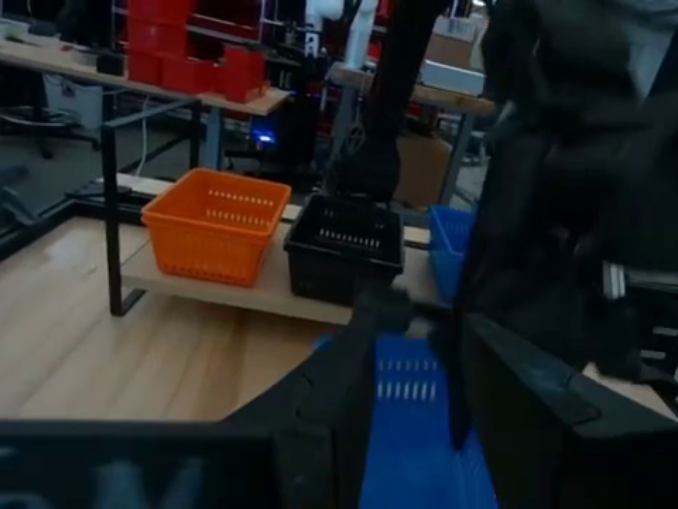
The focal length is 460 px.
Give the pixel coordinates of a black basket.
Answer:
(342,243)

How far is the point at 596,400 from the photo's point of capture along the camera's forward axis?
0.202 feet

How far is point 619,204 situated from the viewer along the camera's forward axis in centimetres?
17.7

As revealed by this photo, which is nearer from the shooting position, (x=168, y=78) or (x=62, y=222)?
(x=62, y=222)

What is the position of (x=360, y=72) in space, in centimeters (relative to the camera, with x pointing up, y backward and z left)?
(81.9, -206.7, -10.3)

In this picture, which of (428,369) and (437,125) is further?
(437,125)

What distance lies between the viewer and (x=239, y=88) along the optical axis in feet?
6.627

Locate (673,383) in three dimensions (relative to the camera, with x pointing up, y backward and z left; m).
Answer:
(-0.153, -0.497, -0.393)

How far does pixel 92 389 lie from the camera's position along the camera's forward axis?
370 millimetres

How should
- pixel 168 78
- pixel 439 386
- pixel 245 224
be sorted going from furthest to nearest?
1. pixel 168 78
2. pixel 245 224
3. pixel 439 386

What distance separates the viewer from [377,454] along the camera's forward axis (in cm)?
34.0

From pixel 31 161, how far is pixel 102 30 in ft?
3.504

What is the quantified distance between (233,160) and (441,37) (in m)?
1.816

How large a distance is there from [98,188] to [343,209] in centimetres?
36.1

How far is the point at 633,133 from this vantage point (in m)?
0.183

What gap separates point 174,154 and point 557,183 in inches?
139.65

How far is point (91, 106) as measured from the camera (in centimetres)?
366.0

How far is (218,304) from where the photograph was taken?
0.501m
